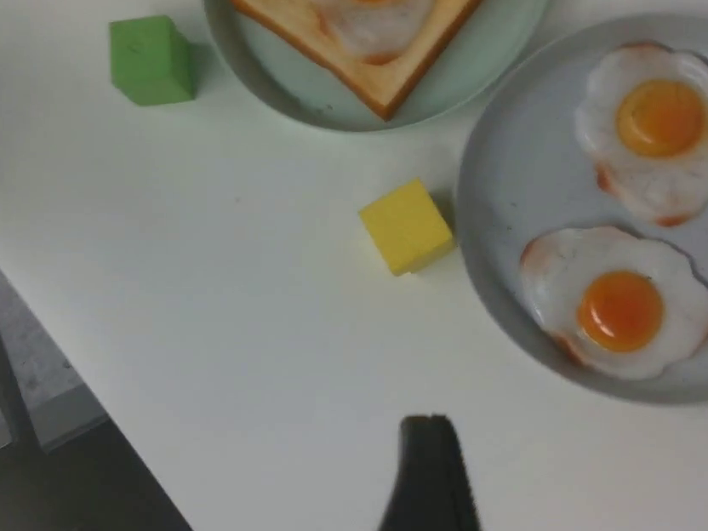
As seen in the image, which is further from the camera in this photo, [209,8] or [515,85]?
[209,8]

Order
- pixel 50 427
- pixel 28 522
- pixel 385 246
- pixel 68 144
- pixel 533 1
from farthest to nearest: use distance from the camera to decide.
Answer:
pixel 50 427 > pixel 28 522 > pixel 68 144 > pixel 533 1 > pixel 385 246

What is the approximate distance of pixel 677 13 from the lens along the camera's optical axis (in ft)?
1.295

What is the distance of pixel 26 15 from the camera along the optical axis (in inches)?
18.68

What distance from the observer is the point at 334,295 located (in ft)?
1.369

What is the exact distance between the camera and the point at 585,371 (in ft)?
1.260

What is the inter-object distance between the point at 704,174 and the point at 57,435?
0.547 m

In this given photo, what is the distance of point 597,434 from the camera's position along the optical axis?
386 mm

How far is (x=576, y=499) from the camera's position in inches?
15.05

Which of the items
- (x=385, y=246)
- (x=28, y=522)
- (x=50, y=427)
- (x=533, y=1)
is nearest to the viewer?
(x=385, y=246)

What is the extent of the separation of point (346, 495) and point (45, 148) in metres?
0.270

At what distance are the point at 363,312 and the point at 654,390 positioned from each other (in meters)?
0.146

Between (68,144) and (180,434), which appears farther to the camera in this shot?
(68,144)

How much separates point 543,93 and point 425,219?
0.097 m

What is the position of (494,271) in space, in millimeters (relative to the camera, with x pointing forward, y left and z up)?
(400, -72, -3)

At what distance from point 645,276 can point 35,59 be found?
14.60 inches

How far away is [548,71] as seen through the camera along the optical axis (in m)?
0.408

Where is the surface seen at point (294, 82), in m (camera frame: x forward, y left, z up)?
(0.437, 0.033, 0.103)

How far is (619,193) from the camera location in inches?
15.52

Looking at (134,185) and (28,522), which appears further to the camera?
(28,522)

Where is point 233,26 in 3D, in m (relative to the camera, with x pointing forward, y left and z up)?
(0.445, 0.069, 0.137)

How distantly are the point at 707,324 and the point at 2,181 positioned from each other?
0.396m

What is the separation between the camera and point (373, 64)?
1.348 ft
